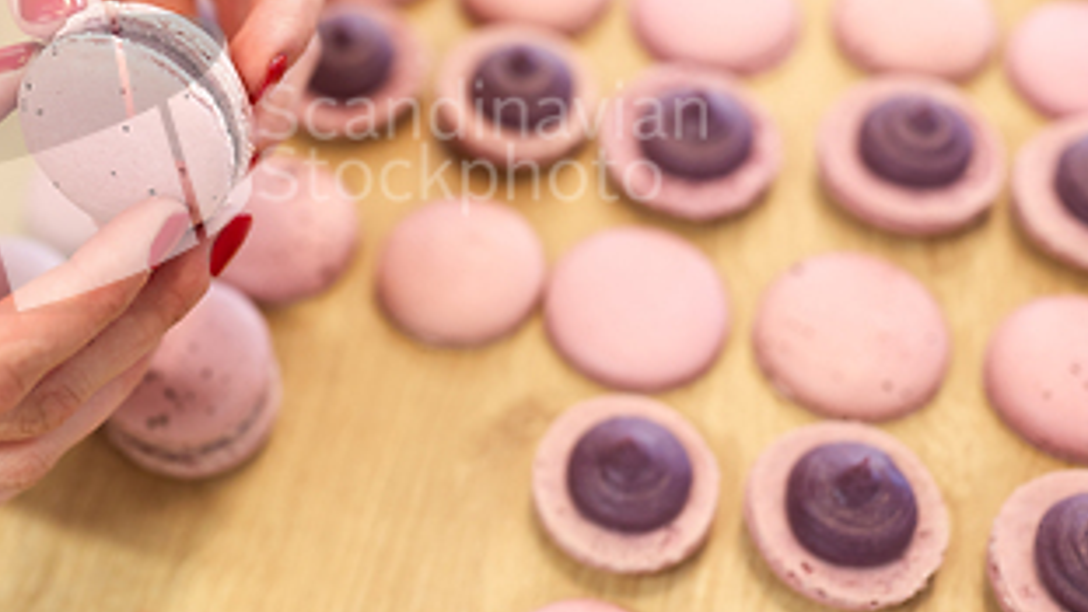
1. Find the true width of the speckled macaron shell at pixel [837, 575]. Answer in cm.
~4.3 cm.
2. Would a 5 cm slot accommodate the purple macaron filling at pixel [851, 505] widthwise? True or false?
True.
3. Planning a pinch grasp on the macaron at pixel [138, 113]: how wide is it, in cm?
~4.3 cm.
